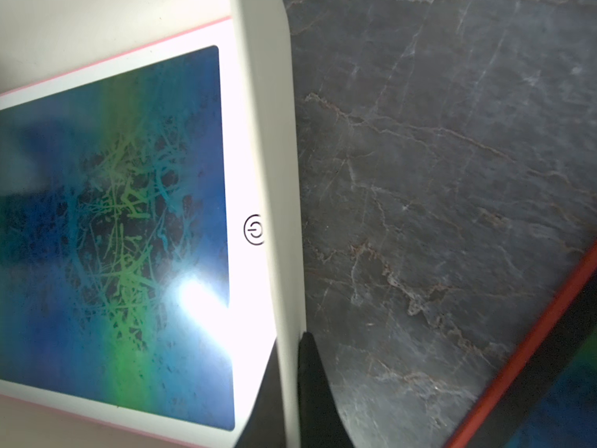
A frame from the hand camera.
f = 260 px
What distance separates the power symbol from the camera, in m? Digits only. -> 0.127
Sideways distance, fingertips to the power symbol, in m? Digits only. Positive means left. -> 0.021
